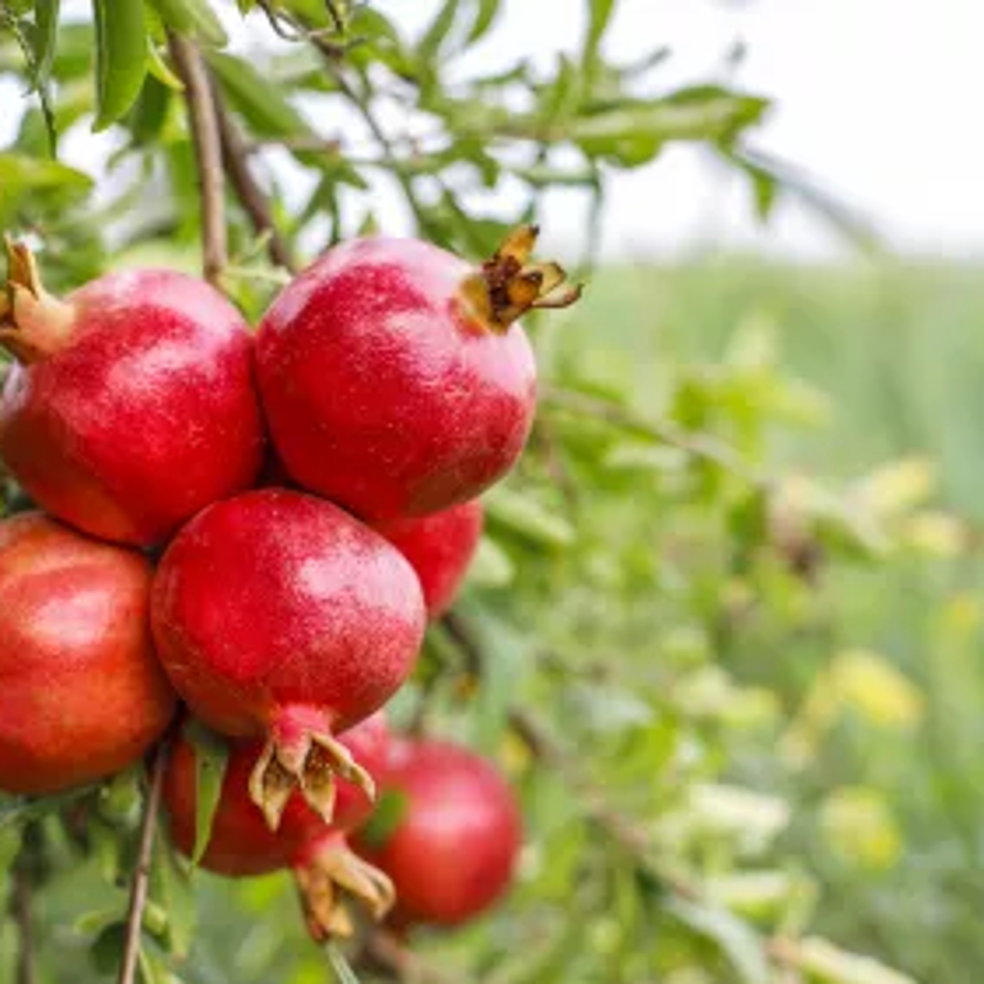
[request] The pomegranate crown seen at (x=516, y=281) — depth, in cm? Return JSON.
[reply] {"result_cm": 90.5}
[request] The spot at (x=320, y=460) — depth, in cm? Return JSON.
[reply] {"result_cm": 92.1}
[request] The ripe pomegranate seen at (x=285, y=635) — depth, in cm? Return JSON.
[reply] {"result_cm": 89.1}
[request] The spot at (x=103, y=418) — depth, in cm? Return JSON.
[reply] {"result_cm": 92.0}
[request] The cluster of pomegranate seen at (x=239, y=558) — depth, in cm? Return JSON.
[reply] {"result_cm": 89.8}
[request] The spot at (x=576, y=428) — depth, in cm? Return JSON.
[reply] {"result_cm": 142.5}
